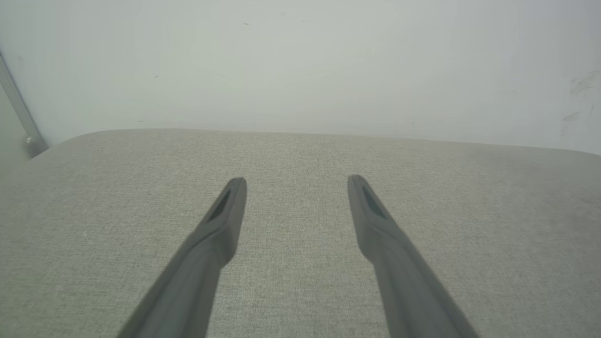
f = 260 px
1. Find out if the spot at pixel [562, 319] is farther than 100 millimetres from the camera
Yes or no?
Yes
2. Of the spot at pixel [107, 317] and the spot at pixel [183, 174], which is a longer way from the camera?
The spot at pixel [183, 174]
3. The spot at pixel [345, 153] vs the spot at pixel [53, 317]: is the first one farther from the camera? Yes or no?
Yes
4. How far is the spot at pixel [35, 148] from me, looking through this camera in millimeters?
660 millimetres
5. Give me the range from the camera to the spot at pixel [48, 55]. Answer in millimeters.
563 millimetres
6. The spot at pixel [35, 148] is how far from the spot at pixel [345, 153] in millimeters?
806 millimetres
